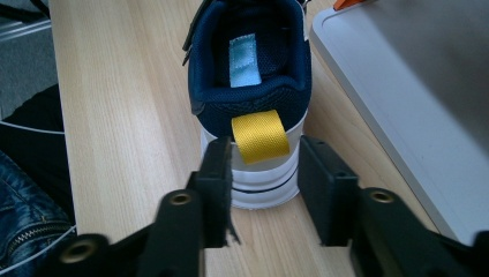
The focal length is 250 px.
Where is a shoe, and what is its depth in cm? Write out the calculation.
Position in the image: (247, 43)
Endpoints: (192, 104), (307, 104)
Size in pixels = 307 - 192 = 115 px
Actual size ≈ 5.9 cm
Distance from the camera = focal length * actual size / size in pixels = 250 * 5.9 / 115 = 12.8 cm
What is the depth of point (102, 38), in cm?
25.9
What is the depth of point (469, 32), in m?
0.233
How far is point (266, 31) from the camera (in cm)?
13.1
